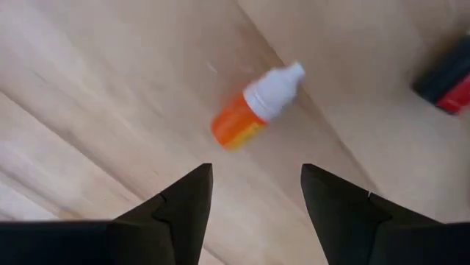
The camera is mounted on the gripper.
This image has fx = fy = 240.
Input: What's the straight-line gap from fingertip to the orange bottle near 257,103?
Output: 0.033m
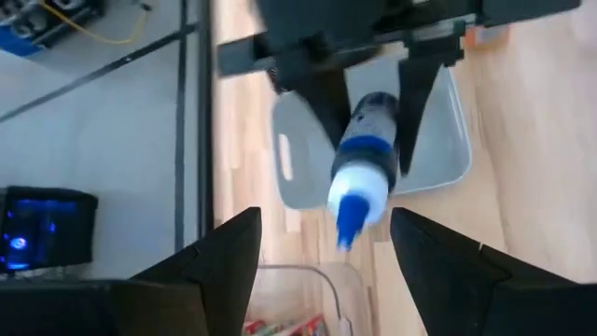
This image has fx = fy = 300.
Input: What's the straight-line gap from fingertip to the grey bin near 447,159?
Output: 0.275m
